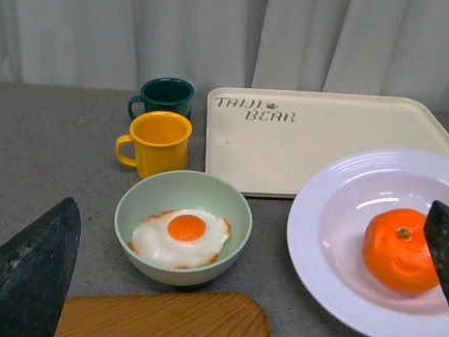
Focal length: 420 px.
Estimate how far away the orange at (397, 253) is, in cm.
38.4
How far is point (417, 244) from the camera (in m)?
0.372
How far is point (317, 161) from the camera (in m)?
0.586
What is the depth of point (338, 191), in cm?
46.8
